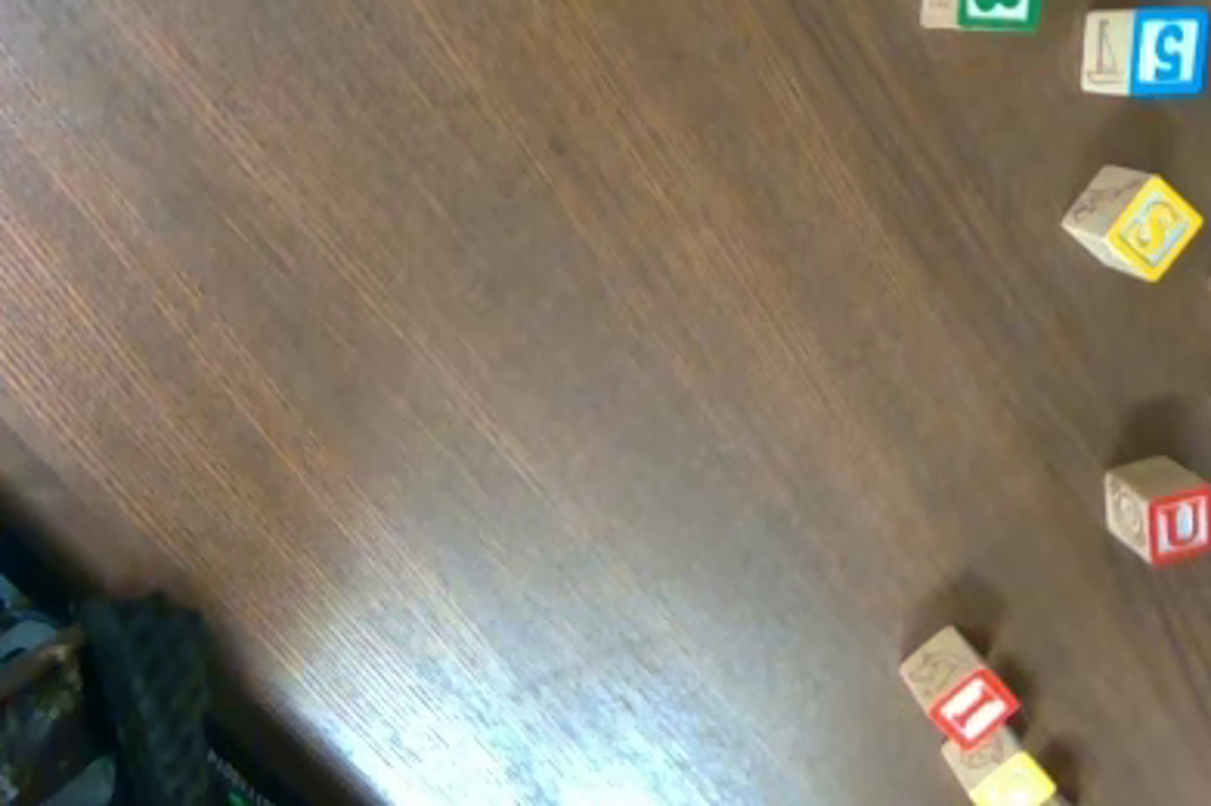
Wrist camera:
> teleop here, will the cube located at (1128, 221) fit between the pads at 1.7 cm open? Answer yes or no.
no
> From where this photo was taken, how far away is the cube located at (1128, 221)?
37.1 cm, roughly.
